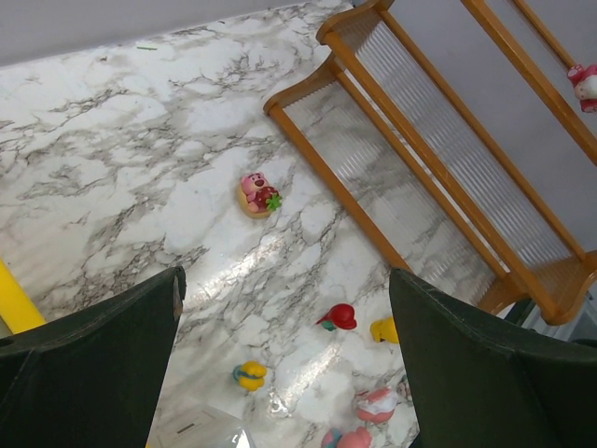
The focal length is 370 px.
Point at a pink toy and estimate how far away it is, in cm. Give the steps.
Position in the image: (583, 78)
Edges: (582, 65), (582, 110)
Apparent span = 110 - 65 = 45 px
Physical span ≈ 4.4 cm
Depth = focal length * physical span / apparent span = 370 * 4.4 / 45 = 36.2 cm
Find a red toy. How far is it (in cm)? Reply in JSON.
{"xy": [340, 316], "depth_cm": 47.4}
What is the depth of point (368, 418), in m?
0.444
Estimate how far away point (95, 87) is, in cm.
49.3
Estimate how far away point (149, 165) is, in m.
0.487
